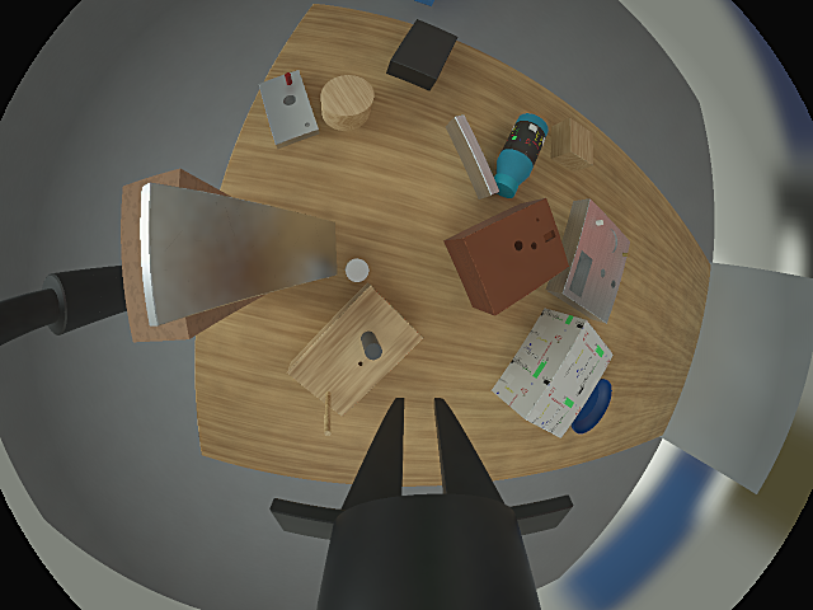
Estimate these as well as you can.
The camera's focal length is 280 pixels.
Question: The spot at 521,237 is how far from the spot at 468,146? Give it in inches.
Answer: 4.4

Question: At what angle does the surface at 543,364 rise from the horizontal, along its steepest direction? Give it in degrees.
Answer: 90

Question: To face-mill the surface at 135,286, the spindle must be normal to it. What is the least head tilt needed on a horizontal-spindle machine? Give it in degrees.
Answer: 90

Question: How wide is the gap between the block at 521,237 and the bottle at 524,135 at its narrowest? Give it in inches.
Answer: 0.5

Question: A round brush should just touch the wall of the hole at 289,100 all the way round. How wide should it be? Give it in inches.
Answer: 0.6

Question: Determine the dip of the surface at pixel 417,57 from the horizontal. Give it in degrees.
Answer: 0

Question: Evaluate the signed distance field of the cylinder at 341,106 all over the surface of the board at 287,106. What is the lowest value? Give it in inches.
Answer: 0.4

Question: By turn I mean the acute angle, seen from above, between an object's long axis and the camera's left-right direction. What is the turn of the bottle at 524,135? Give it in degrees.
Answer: 61

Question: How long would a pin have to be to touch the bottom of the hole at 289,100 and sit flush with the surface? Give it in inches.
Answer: 0.4

